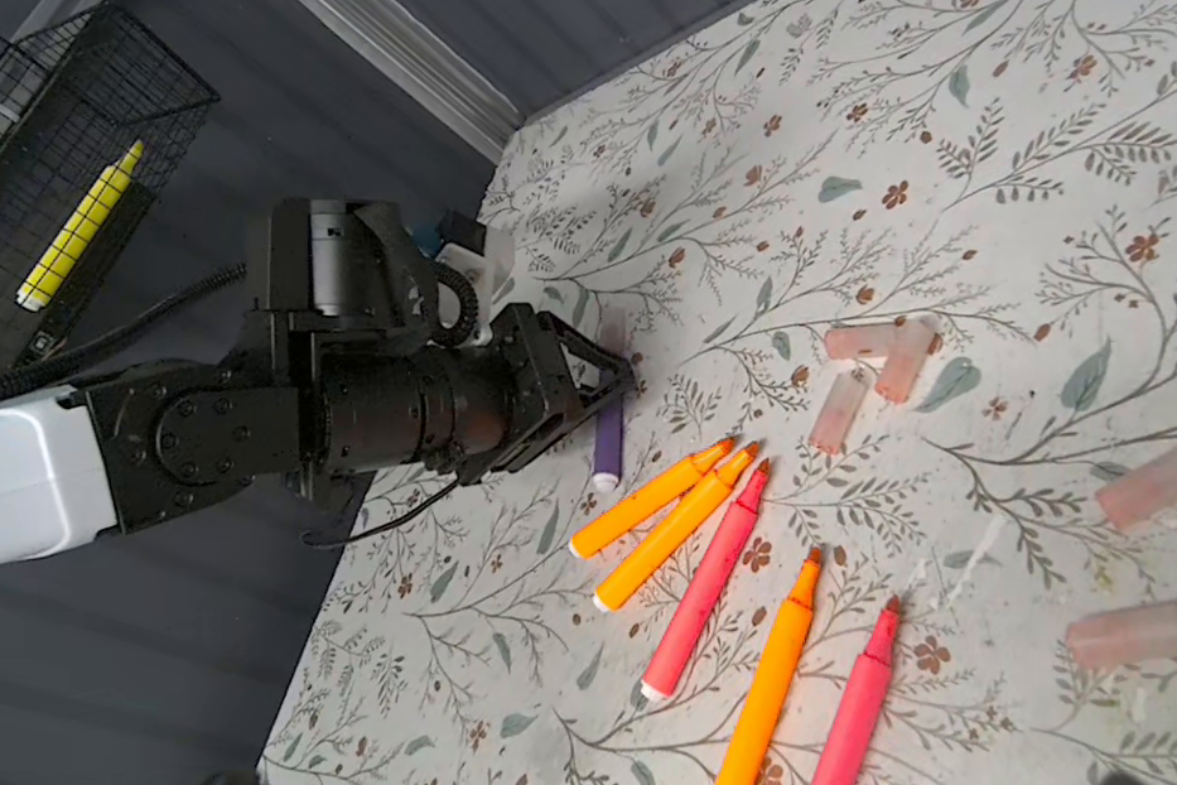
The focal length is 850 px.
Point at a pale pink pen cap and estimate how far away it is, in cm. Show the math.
Position in the image: (830, 432)
Edges: (821, 450), (860, 366)
Size in pixels = √((860 - 821)² + (450 - 366)²) = 93 px
Physical size ≈ 4.4 cm
Distance = focal length × physical size / size in pixels = 850 × 4.4 / 93 = 40.2 cm
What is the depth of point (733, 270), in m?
0.542
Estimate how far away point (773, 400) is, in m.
0.463
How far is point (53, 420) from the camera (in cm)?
32.8
